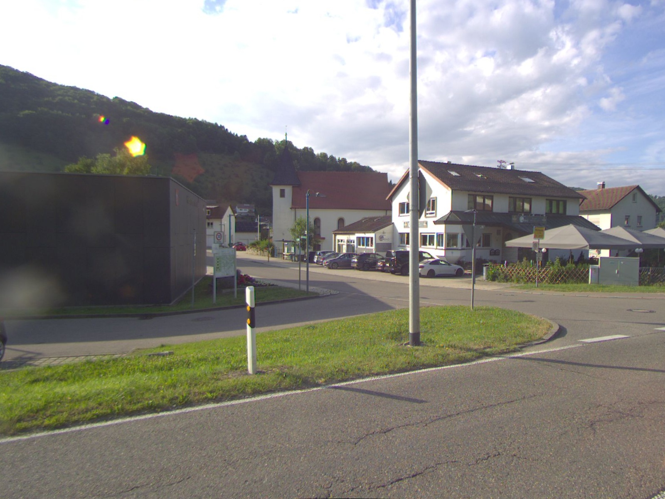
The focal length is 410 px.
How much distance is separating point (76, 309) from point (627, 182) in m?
55.9

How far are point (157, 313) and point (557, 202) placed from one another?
38.3m

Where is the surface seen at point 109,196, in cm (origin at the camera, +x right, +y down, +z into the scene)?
(-993, -229, 1874)

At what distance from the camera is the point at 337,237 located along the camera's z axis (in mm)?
54150

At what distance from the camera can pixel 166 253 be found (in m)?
19.2

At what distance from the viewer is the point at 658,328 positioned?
28.1 ft

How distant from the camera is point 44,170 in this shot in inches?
716

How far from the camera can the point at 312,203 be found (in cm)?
6733

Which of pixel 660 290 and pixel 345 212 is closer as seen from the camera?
pixel 660 290

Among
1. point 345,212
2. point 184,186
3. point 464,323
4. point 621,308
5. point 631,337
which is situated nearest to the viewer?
point 631,337

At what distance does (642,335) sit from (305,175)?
65.7m

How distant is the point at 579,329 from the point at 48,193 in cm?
2045

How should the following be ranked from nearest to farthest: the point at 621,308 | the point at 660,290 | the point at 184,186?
the point at 621,308
the point at 660,290
the point at 184,186

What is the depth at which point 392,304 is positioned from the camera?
14.9 m

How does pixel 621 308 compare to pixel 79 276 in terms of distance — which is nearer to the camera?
pixel 621 308

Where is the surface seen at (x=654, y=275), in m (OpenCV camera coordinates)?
(17.86, 1.37, 21.96)

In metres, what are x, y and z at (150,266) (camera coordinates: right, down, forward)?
(-8.30, 0.75, 19.11)

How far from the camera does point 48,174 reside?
59.7 feet

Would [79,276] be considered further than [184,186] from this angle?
No

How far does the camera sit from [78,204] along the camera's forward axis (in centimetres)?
1843

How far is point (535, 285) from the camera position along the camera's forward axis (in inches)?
856

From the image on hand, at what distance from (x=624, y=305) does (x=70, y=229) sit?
21954 mm

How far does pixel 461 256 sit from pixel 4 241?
3100 centimetres
